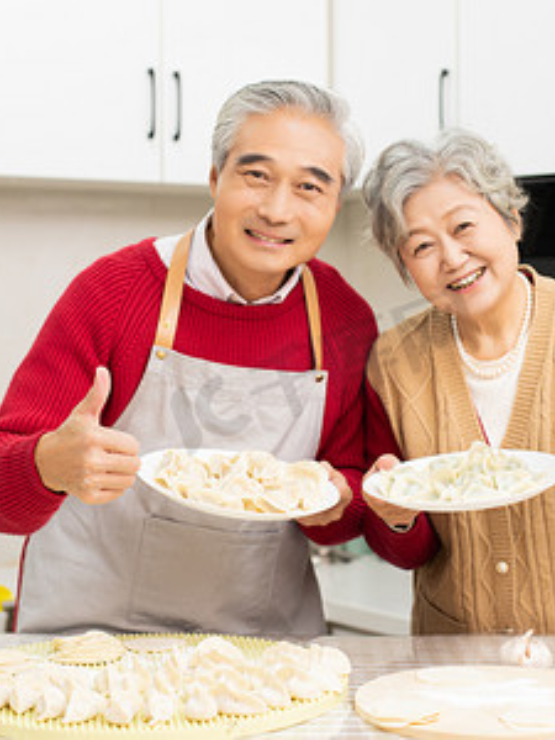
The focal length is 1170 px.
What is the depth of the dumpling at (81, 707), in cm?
116.7
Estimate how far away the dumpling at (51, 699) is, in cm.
117.2
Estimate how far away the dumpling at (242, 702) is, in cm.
116.9
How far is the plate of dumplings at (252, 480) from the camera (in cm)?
146.0
